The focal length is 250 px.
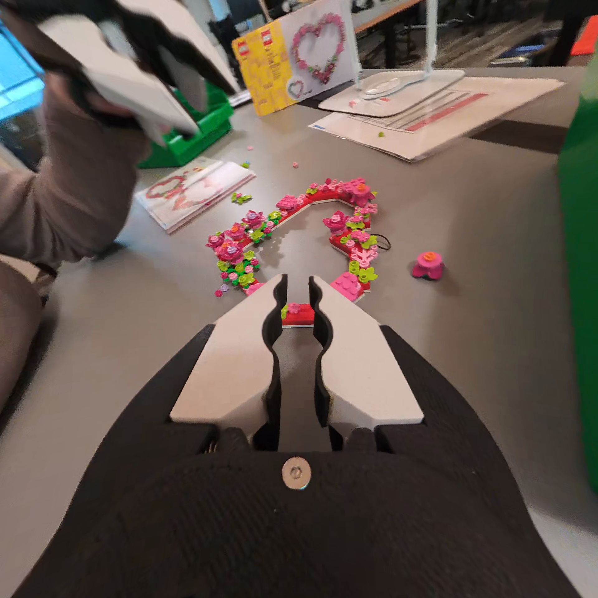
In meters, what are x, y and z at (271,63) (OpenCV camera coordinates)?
(-0.061, -0.513, 0.547)

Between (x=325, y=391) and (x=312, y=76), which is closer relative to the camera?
(x=325, y=391)

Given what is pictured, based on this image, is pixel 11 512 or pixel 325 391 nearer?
pixel 325 391

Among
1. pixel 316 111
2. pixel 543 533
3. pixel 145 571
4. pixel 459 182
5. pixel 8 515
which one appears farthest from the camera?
pixel 316 111

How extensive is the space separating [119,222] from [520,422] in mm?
447

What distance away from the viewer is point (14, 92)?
364.6 centimetres

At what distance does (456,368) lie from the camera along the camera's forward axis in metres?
0.15

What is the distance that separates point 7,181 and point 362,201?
409 millimetres

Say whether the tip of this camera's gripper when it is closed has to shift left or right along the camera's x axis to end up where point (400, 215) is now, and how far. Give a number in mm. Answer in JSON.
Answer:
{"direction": "right", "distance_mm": 100}

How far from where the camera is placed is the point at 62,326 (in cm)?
30.5

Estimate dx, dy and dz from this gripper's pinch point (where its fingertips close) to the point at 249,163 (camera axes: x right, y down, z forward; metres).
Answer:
(-0.090, -0.232, 0.300)

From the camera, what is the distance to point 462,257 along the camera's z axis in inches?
7.63

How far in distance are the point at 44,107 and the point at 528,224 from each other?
42.4 centimetres

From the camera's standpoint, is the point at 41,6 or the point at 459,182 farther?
the point at 459,182

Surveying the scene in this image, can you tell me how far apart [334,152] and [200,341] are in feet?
1.26

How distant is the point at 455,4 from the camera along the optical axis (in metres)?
3.41

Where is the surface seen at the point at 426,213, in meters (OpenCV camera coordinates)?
(0.120, -0.081, 0.237)

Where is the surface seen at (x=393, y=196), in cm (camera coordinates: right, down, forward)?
(10.1, -10.9, 26.7)

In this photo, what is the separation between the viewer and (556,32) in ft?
4.53

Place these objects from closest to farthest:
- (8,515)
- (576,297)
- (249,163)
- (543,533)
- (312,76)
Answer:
1. (543,533)
2. (576,297)
3. (8,515)
4. (249,163)
5. (312,76)

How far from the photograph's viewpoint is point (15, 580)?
0.15m

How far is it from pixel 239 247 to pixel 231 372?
0.19 metres

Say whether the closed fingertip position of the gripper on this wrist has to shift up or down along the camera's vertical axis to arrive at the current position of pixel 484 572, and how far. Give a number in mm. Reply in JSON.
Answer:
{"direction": "down", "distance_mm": 56}

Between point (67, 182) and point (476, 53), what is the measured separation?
148.94 inches

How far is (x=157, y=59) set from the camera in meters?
0.18

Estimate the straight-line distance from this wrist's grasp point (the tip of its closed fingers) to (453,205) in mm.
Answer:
179

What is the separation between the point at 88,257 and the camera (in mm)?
408
